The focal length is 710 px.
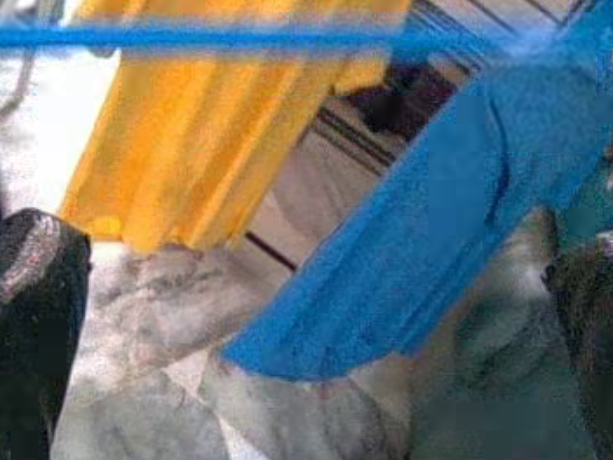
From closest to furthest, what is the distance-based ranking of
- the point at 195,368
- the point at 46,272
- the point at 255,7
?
the point at 46,272
the point at 255,7
the point at 195,368

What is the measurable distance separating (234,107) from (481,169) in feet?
1.10

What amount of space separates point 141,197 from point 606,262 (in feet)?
3.16

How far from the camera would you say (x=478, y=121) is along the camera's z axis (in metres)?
0.80

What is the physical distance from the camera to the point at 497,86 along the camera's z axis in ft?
2.54

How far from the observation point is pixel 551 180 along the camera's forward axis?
0.98 m

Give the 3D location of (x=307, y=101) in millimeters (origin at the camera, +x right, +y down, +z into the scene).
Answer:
(0, -186, 1027)

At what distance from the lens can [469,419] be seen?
1.04 meters

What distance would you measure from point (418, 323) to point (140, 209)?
0.46m

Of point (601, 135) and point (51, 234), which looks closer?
point (51, 234)

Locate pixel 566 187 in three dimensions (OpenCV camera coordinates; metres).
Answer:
(0.367, -0.061, 1.025)

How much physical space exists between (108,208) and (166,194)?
9.0 centimetres

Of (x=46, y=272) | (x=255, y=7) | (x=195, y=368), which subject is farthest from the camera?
(x=195, y=368)

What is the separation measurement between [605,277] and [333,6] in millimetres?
889

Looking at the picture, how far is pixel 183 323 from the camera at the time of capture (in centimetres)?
121.2

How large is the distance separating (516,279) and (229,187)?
1.514 ft

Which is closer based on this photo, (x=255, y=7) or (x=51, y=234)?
(x=51, y=234)

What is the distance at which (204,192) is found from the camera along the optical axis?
1057 millimetres

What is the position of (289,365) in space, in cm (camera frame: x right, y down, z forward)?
(-2.4, 19.0, 99.9)

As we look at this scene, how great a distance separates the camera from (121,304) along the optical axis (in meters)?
1.17

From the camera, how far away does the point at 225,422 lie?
1.10m

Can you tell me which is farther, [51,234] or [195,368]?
[195,368]

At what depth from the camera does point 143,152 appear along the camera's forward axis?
963 mm
